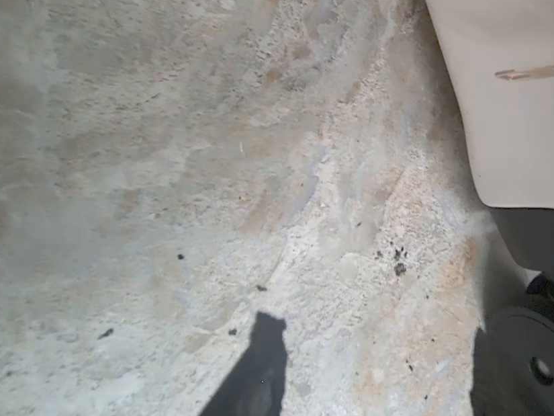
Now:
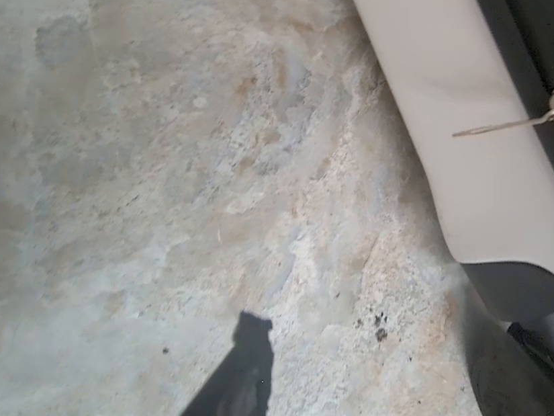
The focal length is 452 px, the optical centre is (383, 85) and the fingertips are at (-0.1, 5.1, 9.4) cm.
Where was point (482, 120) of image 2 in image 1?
[530, 59]
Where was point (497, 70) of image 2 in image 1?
out of view
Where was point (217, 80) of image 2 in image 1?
out of view
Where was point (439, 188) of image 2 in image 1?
[472, 128]
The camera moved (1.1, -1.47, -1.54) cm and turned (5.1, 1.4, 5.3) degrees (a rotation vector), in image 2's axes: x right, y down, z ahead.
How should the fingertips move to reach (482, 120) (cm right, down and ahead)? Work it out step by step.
In image 1: (530, 59)
Lens distortion: small, but non-square pixels can throw off triangulation
Depth ≈ 18.7 cm
Right of the camera = (x − centre x) × depth / focal length = (482 − 383) × 18.7 / 452 = 4.1 cm
Down from the camera = (y − centre y) × depth / focal length = (120 − 85) × 18.7 / 452 = 1.4 cm
From the fingertips = (right, down, depth) − fingertips = (4.1, 1.4, 18.7) − (-0.1, 5.1, 9.4) = (4.2, -3.7, 9.3) cm
Between the fingers? no
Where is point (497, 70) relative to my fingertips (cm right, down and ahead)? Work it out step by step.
In image 1: out of view, so can't triangulate
Depth ≈ 16.8 cm
Right of the camera = (x − centre x) × depth / focal length = (497 − 383) × 16.8 / 452 = 4.2 cm
Down from the camera = (y − centre y) × depth / focal length = (70 − 85) × 16.8 / 452 = -0.6 cm
From the fingertips = (right, down, depth) − fingertips = (4.2, -0.6, 16.8) − (-0.1, 5.1, 9.4) = (4.3, -5.7, 7.4) cm
Between the fingers? no
